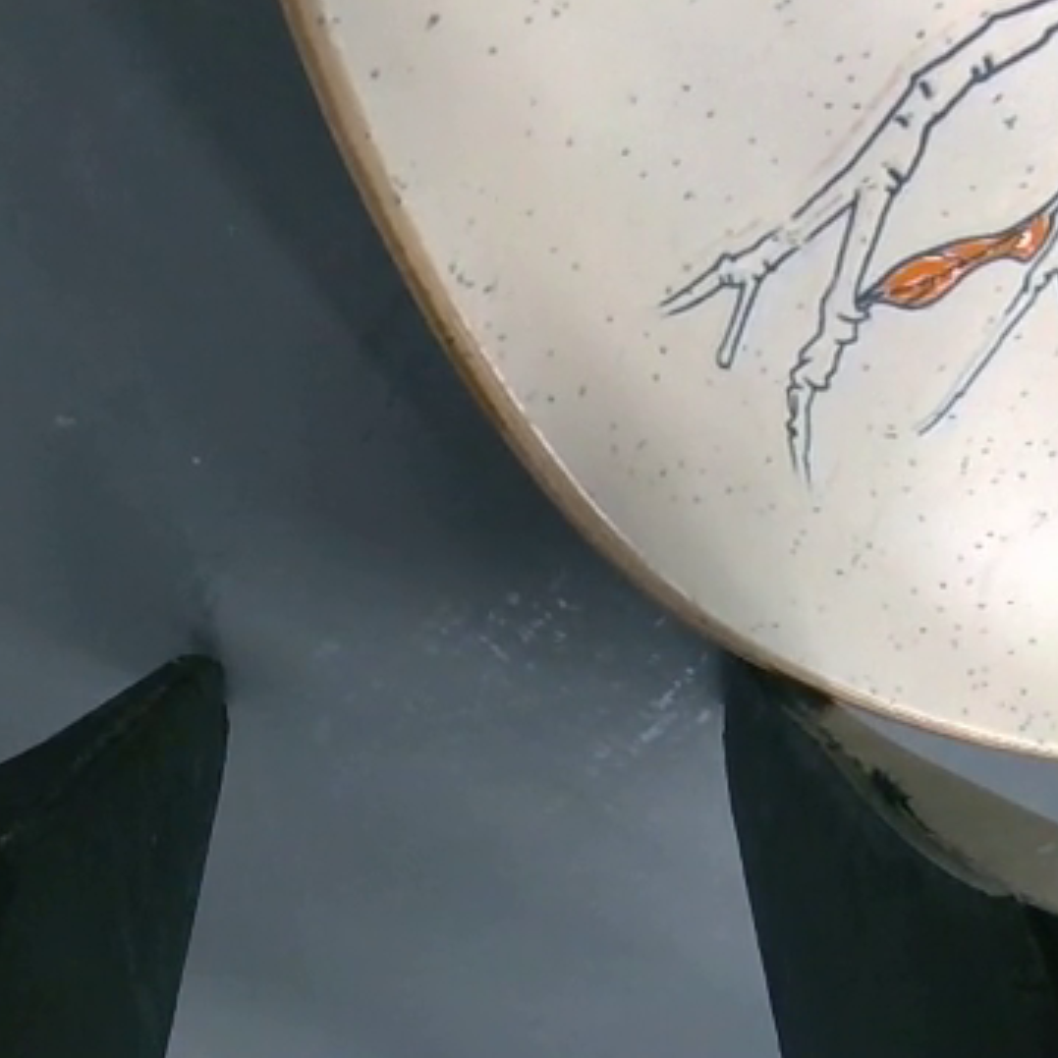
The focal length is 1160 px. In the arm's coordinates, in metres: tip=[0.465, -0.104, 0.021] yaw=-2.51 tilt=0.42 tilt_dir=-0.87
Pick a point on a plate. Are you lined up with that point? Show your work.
Plate: at (882, 201)
Spot straight below the gripper: (471, 675)
Offset right in the image ≈ 0.038 m
Offset up in the image ≈ 0.064 m
Image right, in the arm's axes = (cos(yaw), sin(yaw)) = (cos(-2.51), sin(-2.51)) = (-0.807, -0.590)
Image up, in the arm's axes = (-sin(yaw), cos(yaw)) = (0.590, -0.807)
Move = offset right * image right + offset up * image up = 0.038 * (-0.807, -0.590) + 0.064 * (0.590, -0.807) = (0.007, -0.074) m
Goal = tip + move = (0.465, -0.104) + (0.007, -0.074) = (0.472, -0.178) m
Distance to move = sqrt(0.007^2 + (-0.074)^2) = 0.074 m
Lined up (within 0.02 m)? 0.074 >= 0.02, so no
